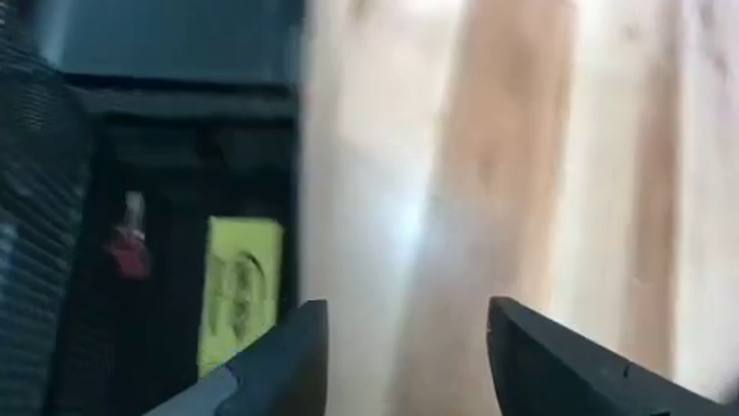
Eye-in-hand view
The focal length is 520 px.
the point at (270, 208) depth value (centimeters): 16.2
the point at (368, 243) observed depth (centimeters): 16.8
nearer item, the point at (455, 190) vs the point at (577, 2): point at (455, 190)
distance from the point at (455, 190) to the point at (583, 211) (centimeters): 4.5
